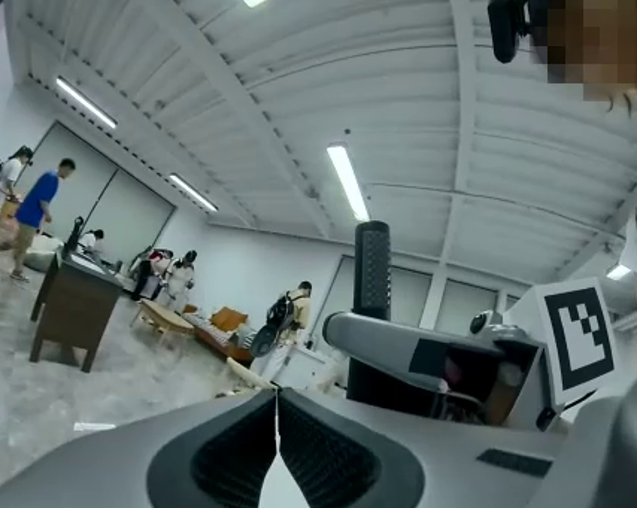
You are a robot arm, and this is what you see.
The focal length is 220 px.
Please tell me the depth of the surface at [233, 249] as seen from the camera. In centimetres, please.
509.9 centimetres.
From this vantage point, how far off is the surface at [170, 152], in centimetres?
307.8 centimetres.
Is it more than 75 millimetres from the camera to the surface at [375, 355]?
Yes.
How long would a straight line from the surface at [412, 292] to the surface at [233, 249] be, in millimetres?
3922 millimetres.
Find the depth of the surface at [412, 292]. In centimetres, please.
348.9 centimetres.
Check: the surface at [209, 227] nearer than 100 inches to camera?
No.
